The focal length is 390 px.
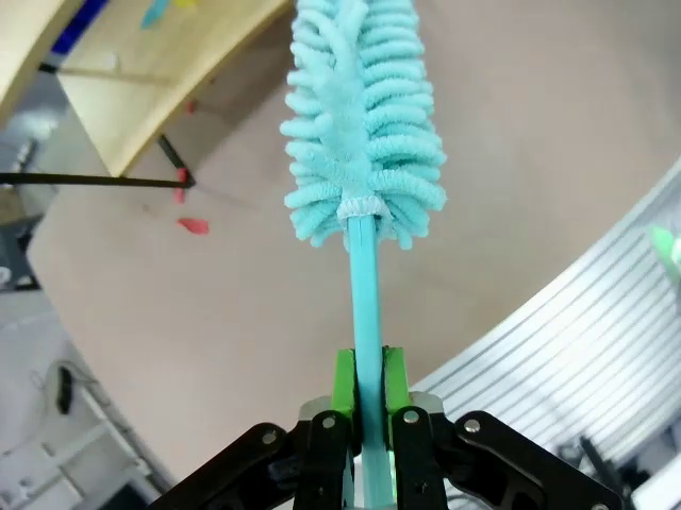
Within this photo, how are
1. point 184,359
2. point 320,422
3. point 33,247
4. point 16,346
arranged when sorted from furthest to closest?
1. point 16,346
2. point 33,247
3. point 184,359
4. point 320,422

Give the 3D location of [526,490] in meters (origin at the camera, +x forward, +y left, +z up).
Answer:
(0.083, -0.049, -0.061)

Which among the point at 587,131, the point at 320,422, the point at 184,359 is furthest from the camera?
the point at 184,359

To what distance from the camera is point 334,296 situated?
486 millimetres

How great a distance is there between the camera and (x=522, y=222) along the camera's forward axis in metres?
0.43

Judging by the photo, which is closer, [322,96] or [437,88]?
[322,96]

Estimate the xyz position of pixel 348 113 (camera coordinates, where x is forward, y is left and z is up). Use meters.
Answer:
(0.129, -0.002, 0.052)

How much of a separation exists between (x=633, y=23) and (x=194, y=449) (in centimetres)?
96.1

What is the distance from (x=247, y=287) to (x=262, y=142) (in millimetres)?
191

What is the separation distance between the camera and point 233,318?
0.52m

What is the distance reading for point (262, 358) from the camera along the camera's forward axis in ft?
1.69

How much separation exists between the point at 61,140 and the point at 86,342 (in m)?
1.66

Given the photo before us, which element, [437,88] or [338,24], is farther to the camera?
[437,88]

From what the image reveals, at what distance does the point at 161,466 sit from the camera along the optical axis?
1.69 m

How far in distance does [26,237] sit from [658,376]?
2.41 metres

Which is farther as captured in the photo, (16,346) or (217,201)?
(16,346)

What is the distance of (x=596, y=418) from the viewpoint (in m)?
0.58

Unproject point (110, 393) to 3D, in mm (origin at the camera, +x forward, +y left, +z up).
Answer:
(583, 424, -239)

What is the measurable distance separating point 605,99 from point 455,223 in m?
0.27

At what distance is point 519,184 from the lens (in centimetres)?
42.9

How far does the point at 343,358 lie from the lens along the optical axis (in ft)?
0.47

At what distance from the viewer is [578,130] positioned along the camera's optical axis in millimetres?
405

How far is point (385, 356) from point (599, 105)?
46.6cm
